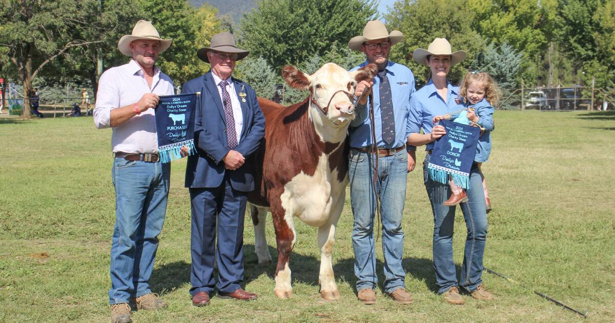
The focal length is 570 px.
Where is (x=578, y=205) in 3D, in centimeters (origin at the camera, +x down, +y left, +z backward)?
(77, -473, -998)

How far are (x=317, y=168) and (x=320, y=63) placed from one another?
41.8m

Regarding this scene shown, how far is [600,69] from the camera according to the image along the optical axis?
3450 cm

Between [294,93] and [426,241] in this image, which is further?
[294,93]

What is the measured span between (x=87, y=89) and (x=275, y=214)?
6861 cm

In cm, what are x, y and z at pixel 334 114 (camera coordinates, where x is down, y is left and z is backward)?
(-41, -24, -507)

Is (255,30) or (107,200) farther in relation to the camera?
(255,30)

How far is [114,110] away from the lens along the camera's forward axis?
16.0 ft

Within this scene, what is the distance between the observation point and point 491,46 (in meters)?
56.0

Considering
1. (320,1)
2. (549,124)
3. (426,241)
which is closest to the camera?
(426,241)

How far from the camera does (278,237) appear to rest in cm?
593

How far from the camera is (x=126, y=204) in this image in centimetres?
505

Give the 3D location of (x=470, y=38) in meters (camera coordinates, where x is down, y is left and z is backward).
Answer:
(-11.61, -15.44, -54.16)

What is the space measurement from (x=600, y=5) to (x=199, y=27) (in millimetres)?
43604

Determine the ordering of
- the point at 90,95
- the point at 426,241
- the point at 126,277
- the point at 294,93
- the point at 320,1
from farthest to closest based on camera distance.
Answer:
the point at 90,95 → the point at 320,1 → the point at 294,93 → the point at 426,241 → the point at 126,277

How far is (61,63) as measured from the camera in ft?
137

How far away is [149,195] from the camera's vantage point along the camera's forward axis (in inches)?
209

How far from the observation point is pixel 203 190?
557 cm

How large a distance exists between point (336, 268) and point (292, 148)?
1.77 meters

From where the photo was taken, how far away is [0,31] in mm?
32250

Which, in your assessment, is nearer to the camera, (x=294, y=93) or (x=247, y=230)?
(x=247, y=230)

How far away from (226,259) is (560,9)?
125ft

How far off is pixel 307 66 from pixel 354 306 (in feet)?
133
